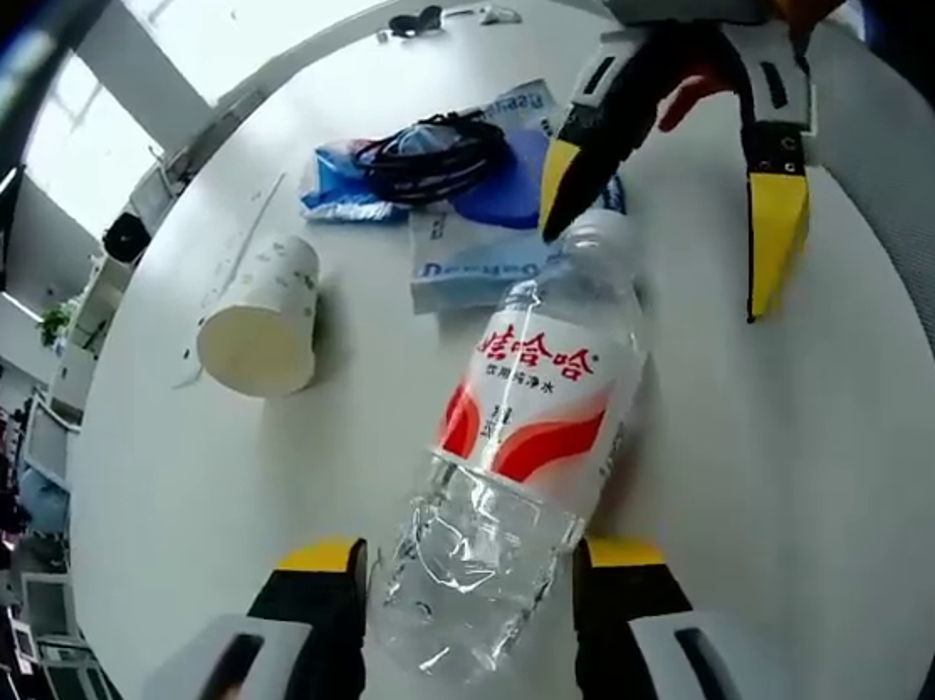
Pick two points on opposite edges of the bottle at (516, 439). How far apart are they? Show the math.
True size ≈ 4.8 cm
Edge pixels: (447, 409), (605, 479)
Apparent size = √((605 - 447)² + (479 - 409)²) = 173 px
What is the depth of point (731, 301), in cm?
13.2
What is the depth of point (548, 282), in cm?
11.1
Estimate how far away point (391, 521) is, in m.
0.148
